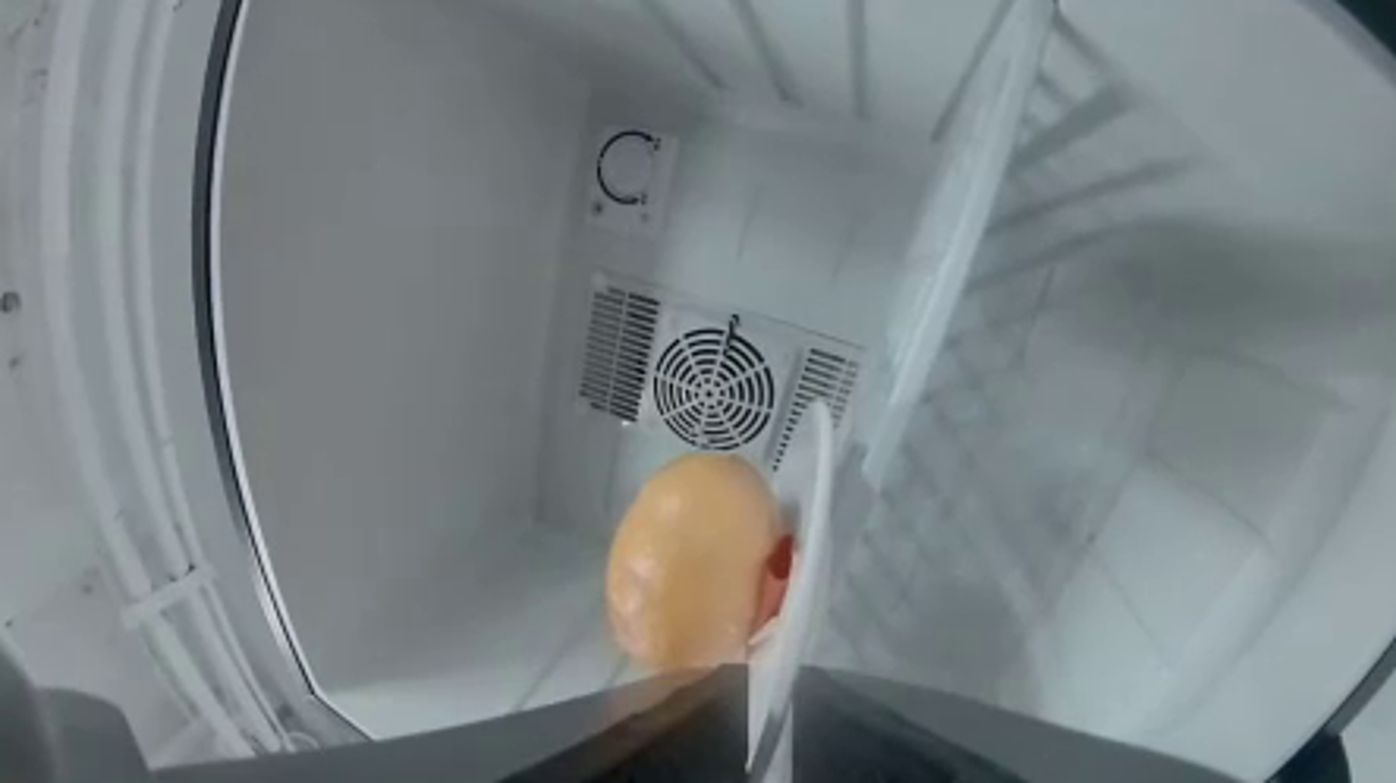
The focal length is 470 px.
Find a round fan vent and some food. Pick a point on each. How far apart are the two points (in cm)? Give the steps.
Round fan vent: at (712, 378), depth ~ 30.7 cm
Food: at (699, 548), depth ~ 15.7 cm
Offset across the image ~ 7.6 cm
Depth offset = 30.7 - 15.7 = 15.0 cm
Straight-line distance = sqrt(offset across the image**2 + depth offset**2) = sqrt(7.6**2 + 15.0**2) = 16.8 cm
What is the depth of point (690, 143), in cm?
26.2
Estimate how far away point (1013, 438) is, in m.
0.284
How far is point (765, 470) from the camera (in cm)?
31.9
